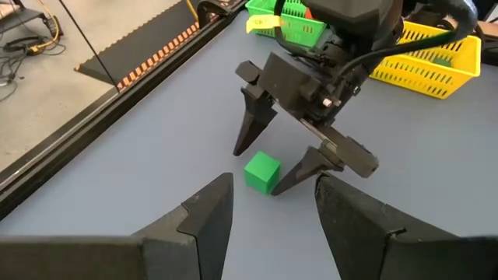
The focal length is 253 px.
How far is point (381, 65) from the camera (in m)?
0.39
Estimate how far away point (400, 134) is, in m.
0.34
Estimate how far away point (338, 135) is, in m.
0.23
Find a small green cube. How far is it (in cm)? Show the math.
Pixel: (262, 171)
Edges: (254, 188), (271, 156)
Size in pixels = √((271 - 254)² + (188 - 156)²) = 36 px
True size ≈ 4.0 cm
Distance from the camera = focal length · true size / size in pixels = 253 · 4.0 / 36 = 28.1 cm
